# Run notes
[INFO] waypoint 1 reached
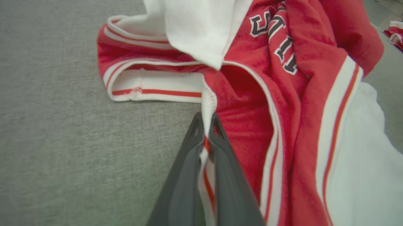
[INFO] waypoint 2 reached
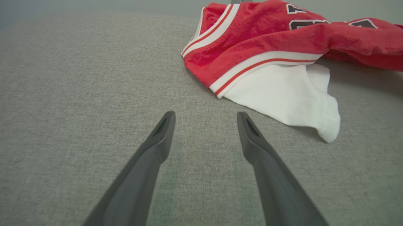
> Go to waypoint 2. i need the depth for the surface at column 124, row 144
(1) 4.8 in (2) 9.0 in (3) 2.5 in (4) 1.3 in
1
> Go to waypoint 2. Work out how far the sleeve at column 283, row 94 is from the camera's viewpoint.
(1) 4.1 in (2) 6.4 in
2
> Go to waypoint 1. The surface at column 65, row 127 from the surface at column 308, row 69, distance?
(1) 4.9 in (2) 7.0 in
2
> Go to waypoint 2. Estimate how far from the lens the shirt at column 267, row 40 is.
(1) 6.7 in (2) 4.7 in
1
